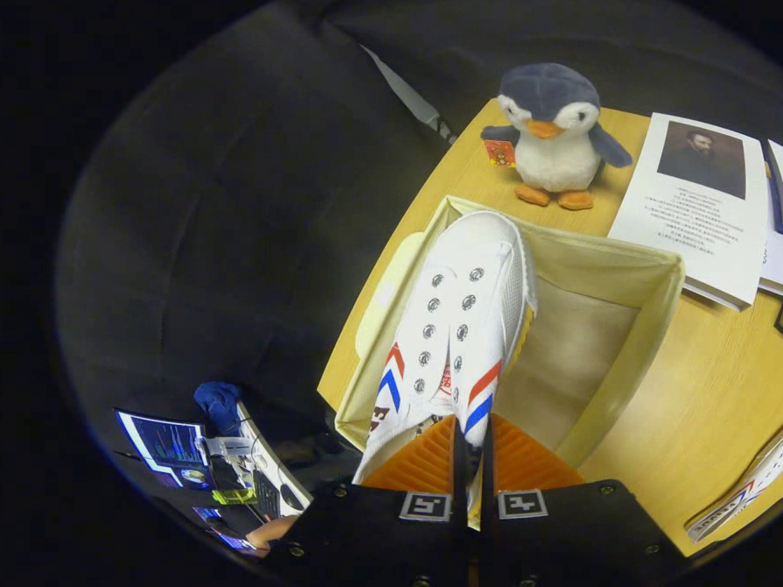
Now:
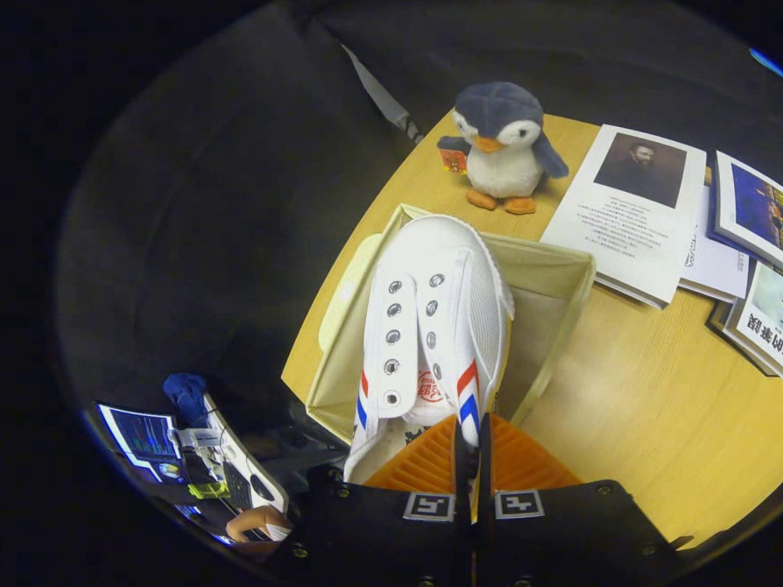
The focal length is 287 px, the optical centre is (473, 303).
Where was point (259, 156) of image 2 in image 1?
[287, 159]
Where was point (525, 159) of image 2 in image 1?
[583, 147]
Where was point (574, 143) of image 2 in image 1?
[626, 132]
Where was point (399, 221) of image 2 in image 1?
[445, 215]
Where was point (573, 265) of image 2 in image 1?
[657, 267]
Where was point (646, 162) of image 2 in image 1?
[706, 151]
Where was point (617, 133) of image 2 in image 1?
[670, 121]
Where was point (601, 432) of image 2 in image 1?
[669, 447]
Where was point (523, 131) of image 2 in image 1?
[582, 114]
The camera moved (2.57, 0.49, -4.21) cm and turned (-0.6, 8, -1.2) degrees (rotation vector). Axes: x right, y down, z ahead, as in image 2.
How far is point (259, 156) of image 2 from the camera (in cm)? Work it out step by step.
Match in image 1: (287, 159)
Lens distortion: too large to triangulate
Depth ≈ 52.1 cm
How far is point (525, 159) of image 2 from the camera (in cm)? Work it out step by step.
Match in image 1: (583, 147)
Lens distortion: too large to triangulate
Depth ≈ 31.5 cm
